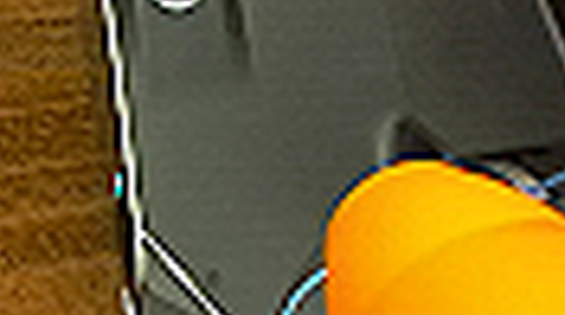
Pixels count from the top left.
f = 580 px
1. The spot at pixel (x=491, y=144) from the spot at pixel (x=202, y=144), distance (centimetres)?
24.8 cm
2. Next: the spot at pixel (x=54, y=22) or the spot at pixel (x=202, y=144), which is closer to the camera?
the spot at pixel (x=202, y=144)
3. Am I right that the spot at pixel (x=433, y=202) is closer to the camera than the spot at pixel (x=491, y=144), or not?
yes
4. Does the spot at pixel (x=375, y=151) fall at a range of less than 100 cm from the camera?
yes
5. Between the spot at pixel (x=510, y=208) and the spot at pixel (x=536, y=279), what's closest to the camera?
the spot at pixel (x=536, y=279)
